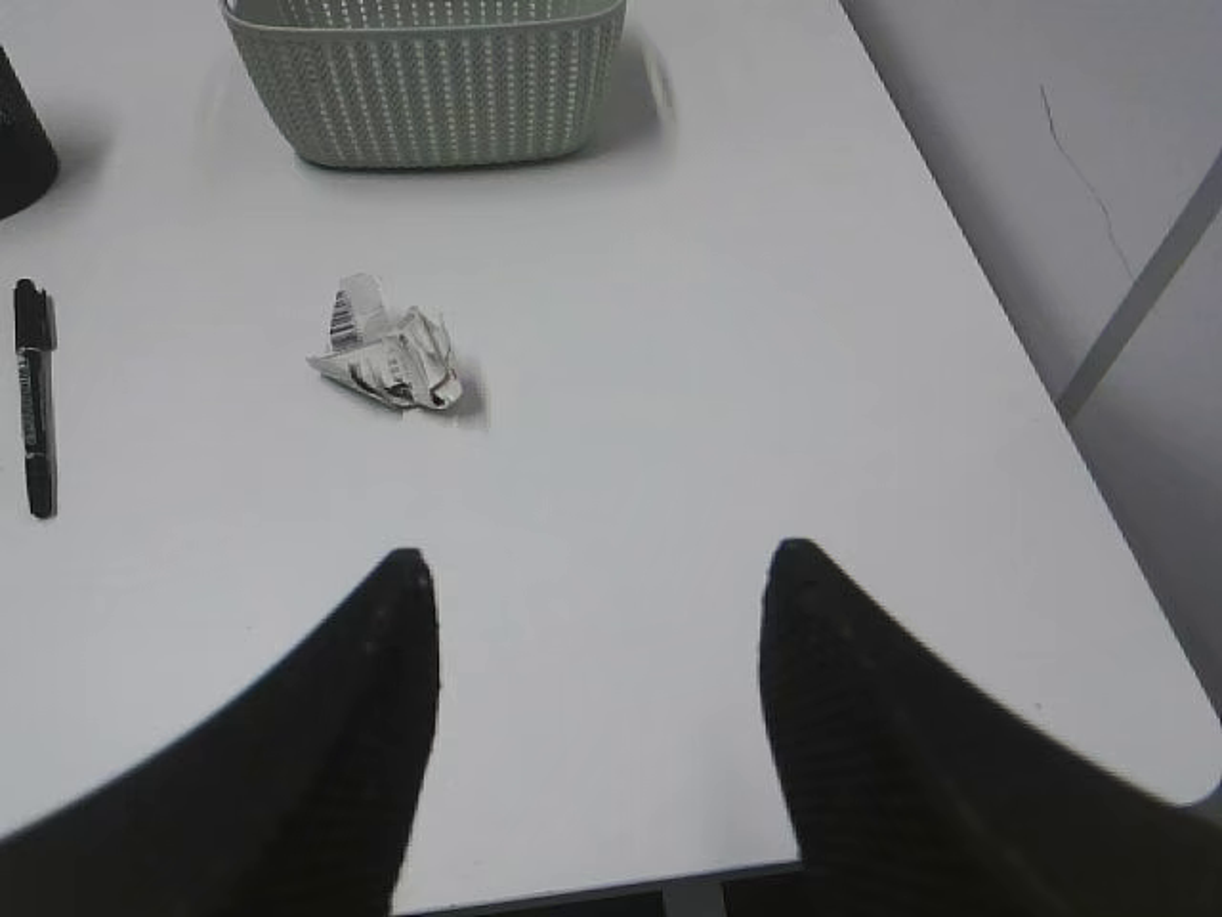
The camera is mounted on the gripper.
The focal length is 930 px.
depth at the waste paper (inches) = 16.5
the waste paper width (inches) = 1.8
